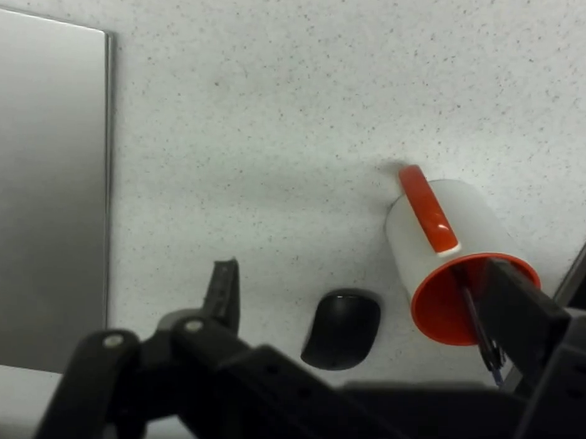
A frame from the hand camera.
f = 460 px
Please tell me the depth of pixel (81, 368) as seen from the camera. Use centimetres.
9.7
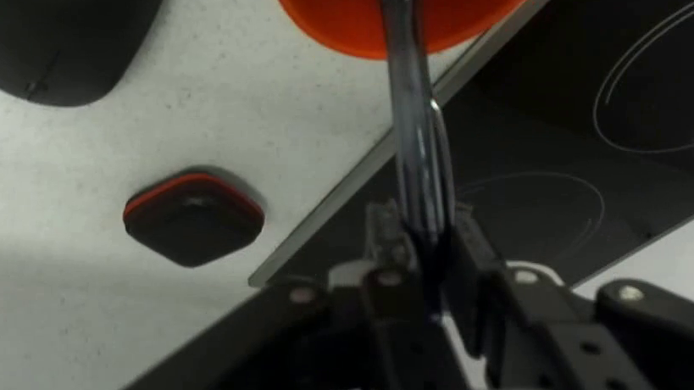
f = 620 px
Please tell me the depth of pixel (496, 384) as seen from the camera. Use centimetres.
13.0
